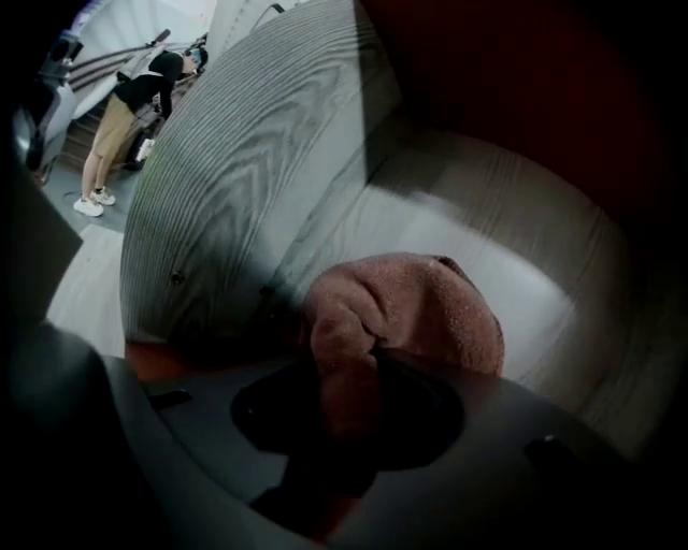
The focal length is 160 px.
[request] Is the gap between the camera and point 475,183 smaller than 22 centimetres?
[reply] yes
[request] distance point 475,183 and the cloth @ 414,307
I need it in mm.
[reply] 101 millimetres
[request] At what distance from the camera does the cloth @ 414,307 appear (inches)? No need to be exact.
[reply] 4 inches
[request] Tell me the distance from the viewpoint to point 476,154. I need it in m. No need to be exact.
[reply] 0.09 metres
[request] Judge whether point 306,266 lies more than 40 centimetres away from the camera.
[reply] no
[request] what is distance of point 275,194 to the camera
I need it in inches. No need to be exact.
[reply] 4 inches
